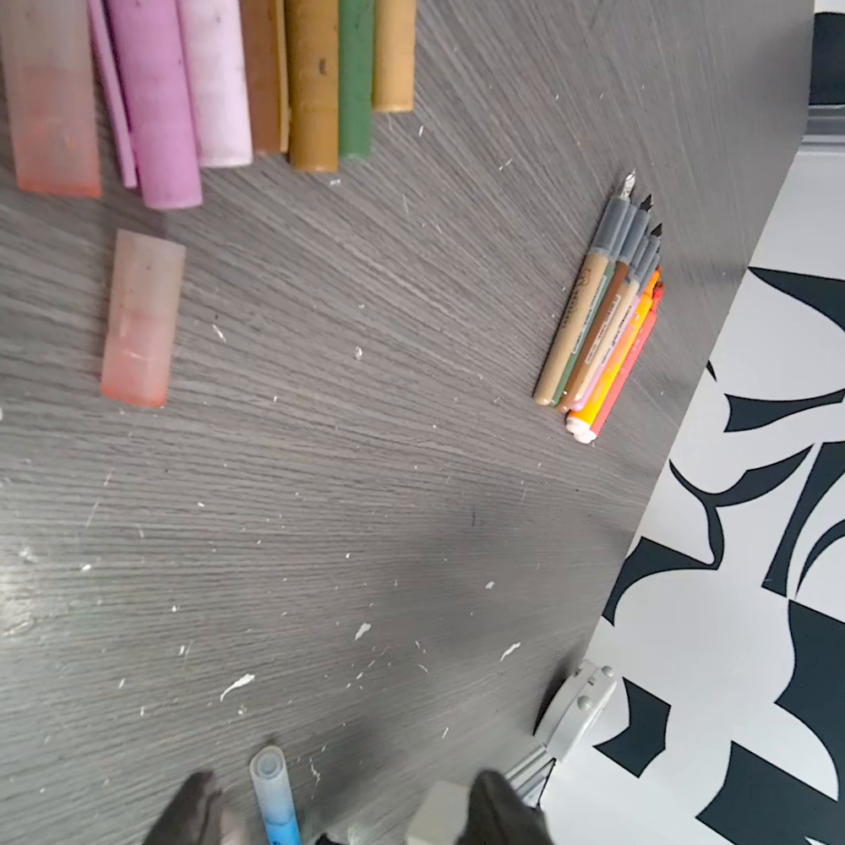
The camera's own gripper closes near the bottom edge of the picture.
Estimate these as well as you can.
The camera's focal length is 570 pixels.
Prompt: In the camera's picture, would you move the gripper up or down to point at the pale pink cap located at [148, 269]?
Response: up

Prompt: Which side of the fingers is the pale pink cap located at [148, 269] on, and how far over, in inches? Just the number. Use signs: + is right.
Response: -1.7

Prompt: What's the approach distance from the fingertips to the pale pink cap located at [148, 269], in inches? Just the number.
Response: 2.9

